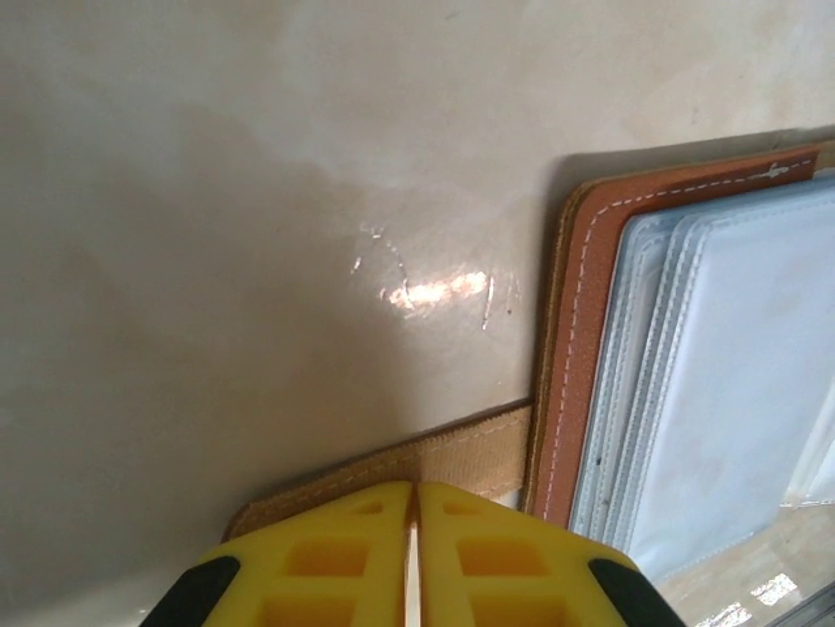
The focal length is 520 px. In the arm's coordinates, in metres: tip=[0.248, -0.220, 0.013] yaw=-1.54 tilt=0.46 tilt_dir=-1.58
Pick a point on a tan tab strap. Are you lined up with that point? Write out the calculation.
Tan tab strap: at (450, 459)
Going straight down, the gripper lands at: (409, 499)
Gap right in the image ≈ 0.007 m
Gap up in the image ≈ 0.008 m
Image right, in the arm's axes = (cos(yaw), sin(yaw)) = (cos(-1.54), sin(-1.54)) = (0.031, -1.000)
Image up, in the arm's axes = (-sin(yaw), cos(yaw)) = (1.000, 0.031)
Move = gap right * image right + gap up * image up = 0.007 * (0.031, -1.000) + 0.008 * (1.000, 0.031) = (0.008, -0.007) m
Goal = tip + move = (0.248, -0.220) + (0.008, -0.007) = (0.256, -0.227) m
Length of the move = sqrt(0.008^2 + (-0.007)^2) = 0.011 m
Lined up (within 0.02 m)? 0.011 < 0.02, so yes
